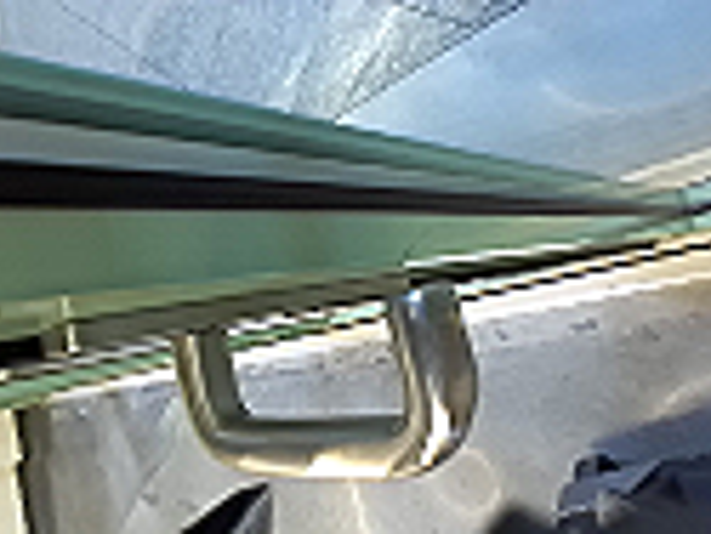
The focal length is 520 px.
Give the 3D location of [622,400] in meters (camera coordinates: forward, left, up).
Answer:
(1.111, -0.585, -0.293)

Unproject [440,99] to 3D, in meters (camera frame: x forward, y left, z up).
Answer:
(1.391, -0.232, 0.457)

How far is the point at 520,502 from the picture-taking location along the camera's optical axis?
4.154 ft

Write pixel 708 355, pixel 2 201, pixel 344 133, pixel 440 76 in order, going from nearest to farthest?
pixel 2 201 → pixel 344 133 → pixel 708 355 → pixel 440 76

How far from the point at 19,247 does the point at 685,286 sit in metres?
1.181

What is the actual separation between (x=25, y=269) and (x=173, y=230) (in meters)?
0.035

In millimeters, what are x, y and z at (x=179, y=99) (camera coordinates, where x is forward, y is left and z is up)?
(144, 49, 47)

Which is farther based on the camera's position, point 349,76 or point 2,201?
point 349,76

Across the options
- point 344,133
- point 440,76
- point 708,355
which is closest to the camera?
point 344,133

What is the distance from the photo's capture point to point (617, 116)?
111.7cm

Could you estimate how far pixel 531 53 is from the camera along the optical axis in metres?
1.238

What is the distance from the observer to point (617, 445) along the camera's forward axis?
111.9 centimetres

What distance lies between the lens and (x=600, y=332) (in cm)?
114.3

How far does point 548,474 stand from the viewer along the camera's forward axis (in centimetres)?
122.1

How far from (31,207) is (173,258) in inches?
1.42

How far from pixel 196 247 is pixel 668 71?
121.0cm

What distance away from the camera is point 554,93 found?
1205mm

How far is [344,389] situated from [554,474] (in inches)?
27.13

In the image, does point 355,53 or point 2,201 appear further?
point 355,53

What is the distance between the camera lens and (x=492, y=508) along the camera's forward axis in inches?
51.82

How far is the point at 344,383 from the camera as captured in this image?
5.458 ft

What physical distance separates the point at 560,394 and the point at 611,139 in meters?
0.598

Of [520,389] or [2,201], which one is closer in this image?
[2,201]
